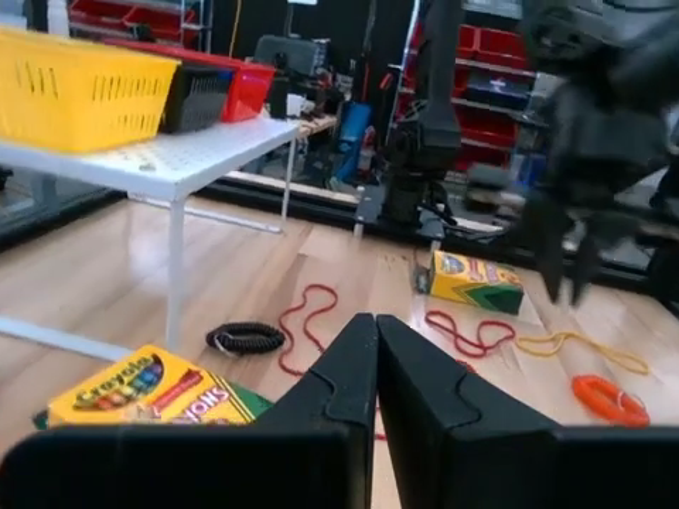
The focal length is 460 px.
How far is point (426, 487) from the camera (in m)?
0.069
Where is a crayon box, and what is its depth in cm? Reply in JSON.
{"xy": [153, 389], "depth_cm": 25.8}
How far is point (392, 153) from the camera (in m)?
0.613
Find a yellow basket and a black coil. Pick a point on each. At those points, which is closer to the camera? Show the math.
Yellow basket: pixel (34, 89), depth ≈ 25.0 cm
Black coil: pixel (241, 338), depth ≈ 35.0 cm
Depths: 25.0 < 35.0
Closer: yellow basket
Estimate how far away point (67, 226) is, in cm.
49.6
